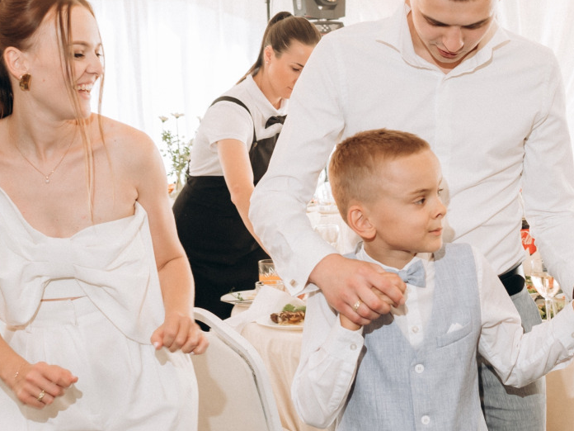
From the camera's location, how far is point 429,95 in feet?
6.18

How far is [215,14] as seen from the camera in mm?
8833

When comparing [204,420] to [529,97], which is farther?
[204,420]

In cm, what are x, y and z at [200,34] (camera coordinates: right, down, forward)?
(-70, -150, 884)

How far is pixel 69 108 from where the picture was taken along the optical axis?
209 cm

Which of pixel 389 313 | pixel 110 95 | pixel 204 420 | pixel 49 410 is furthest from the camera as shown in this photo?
pixel 110 95

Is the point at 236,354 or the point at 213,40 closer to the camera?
the point at 236,354

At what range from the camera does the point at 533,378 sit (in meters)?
1.78

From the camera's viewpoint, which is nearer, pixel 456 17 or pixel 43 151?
pixel 456 17

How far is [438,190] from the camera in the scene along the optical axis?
172 centimetres

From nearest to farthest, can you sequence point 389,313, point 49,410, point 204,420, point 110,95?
point 389,313
point 49,410
point 204,420
point 110,95

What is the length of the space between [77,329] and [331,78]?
0.69m

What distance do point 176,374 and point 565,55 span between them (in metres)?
5.45

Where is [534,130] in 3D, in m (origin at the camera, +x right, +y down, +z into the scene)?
(0.47, -0.16, 1.96)

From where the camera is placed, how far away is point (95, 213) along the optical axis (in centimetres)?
214

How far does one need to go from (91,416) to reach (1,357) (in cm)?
20

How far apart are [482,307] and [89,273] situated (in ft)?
2.54

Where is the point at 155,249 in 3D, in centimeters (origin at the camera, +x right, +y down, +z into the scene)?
(-27, 7, 224)

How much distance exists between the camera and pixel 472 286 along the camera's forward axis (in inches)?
69.4

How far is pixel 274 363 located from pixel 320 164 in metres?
1.23

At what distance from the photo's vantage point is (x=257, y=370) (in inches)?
91.0

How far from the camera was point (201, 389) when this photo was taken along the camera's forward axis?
8.42ft

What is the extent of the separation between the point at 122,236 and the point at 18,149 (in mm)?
269
